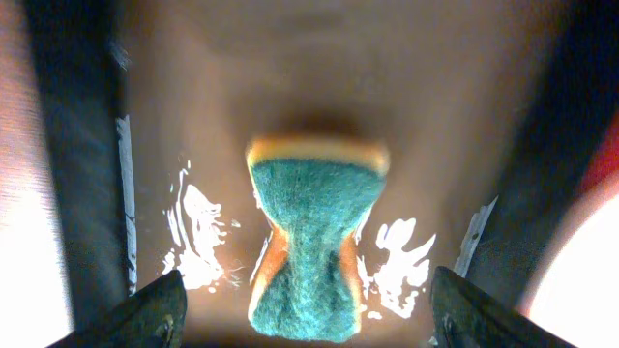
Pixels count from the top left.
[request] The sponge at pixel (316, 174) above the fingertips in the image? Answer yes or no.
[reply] yes
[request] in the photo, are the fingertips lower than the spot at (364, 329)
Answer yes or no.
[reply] no
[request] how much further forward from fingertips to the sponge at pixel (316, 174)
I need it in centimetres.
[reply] roughly 3.4 centimetres
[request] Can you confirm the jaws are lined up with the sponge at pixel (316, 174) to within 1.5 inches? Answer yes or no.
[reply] yes
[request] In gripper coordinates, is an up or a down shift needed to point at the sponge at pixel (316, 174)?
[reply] up
